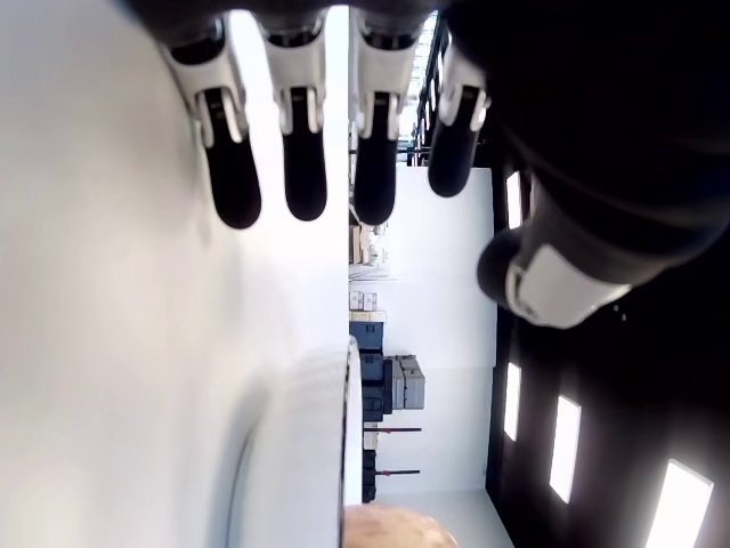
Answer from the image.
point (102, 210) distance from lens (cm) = 6.7
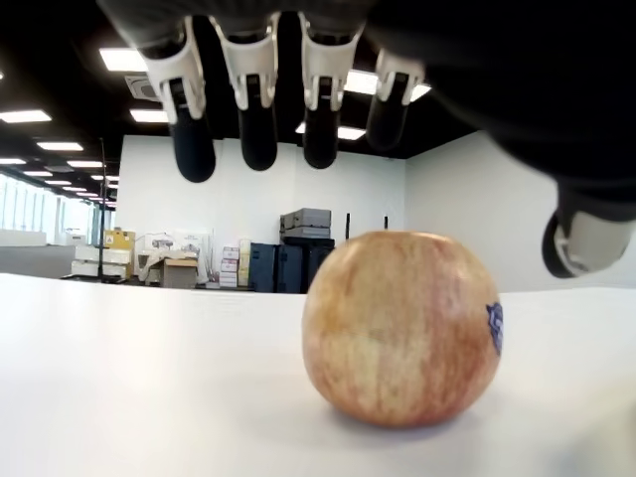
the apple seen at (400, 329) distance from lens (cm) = 12.2
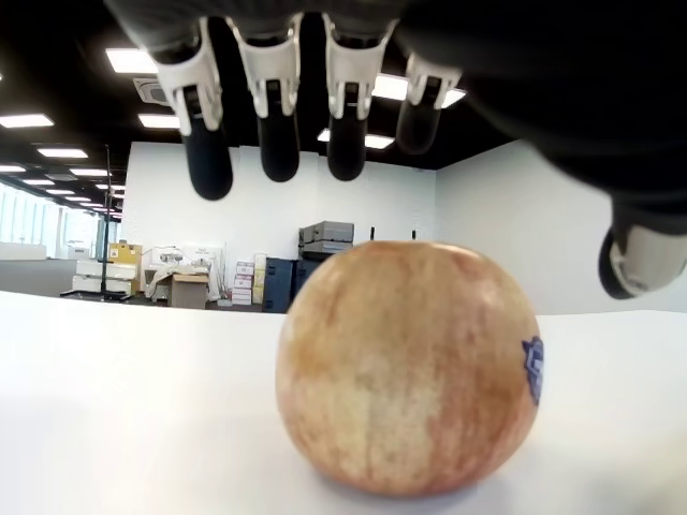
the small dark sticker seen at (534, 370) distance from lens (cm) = 10.4
